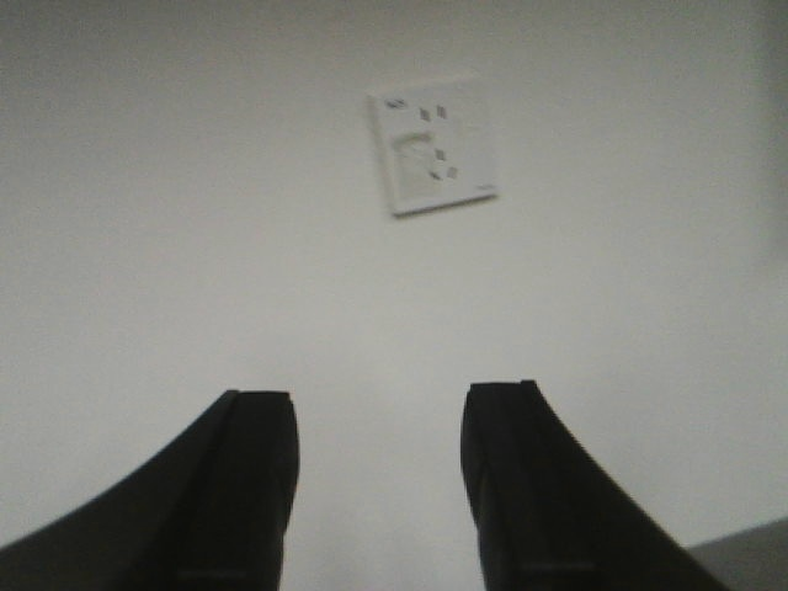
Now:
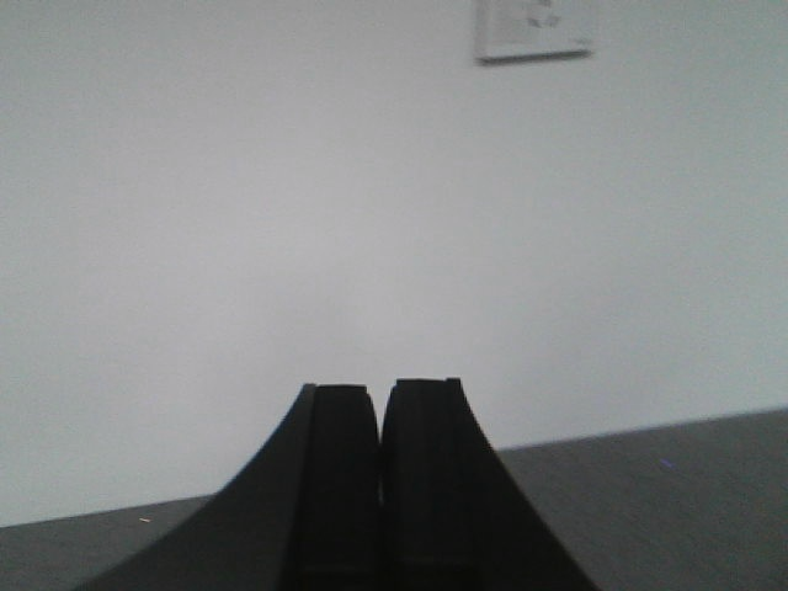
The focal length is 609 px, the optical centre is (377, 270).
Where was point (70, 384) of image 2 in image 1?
out of view
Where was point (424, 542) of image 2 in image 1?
on the gripper
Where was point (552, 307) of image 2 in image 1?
hidden
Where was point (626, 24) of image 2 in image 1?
[524, 166]
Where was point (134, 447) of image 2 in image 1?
out of view
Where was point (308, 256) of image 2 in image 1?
hidden
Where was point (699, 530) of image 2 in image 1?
out of view
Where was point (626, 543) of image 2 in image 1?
out of view
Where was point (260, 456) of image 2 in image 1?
on the gripper
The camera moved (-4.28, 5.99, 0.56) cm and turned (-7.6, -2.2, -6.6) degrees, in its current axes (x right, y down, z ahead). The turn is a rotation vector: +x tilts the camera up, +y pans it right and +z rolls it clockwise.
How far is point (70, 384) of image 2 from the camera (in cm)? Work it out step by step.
In image 1: out of view, so can't triangulate
Estimated depth ≈ 51.7 cm
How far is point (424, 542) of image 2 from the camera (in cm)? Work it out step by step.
In image 1: it moves with the camera, so can't triangulate
Estimated depth ≈ 7.3 cm
